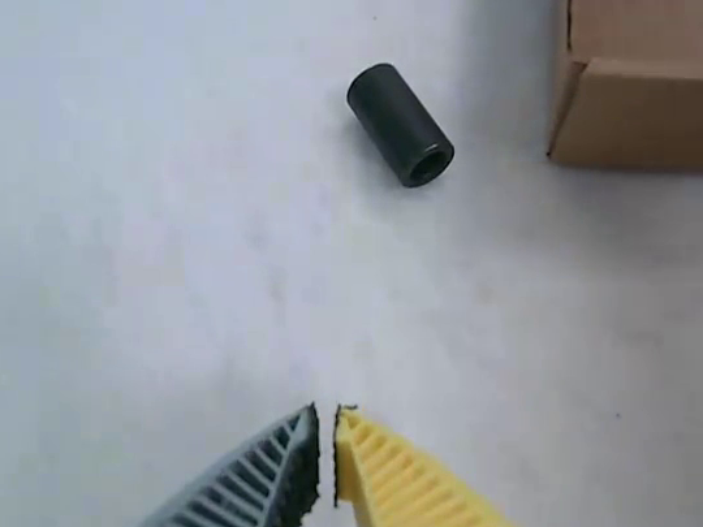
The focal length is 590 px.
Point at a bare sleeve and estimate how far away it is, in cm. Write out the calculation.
Pixel: (400, 124)
Endpoints: (362, 73), (436, 177)
Span in pixels = √((436 − 362)² + (177 − 73)²) = 128 px
Actual span ≈ 3.9 cm
Depth = focal length × actual span ÷ span in pixels = 590 × 3.9 ÷ 128 = 18.0 cm
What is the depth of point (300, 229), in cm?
18.4
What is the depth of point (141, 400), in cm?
17.4
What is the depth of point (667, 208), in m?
0.171
